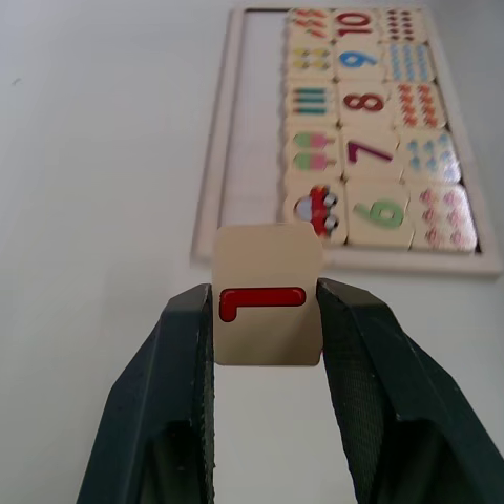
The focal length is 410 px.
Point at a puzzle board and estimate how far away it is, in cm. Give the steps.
Pixel: (338, 135)
Endpoints: (212, 128), (469, 142)
Apparent size = sqrt((469 - 212)^2 + (142 - 128)^2) = 257 px
True size ≈ 14.1 cm
Depth = focal length * true size / apparent size = 410 * 14.1 / 257 = 22.5 cm
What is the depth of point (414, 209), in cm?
20.0
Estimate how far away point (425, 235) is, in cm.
19.3
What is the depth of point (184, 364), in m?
0.067
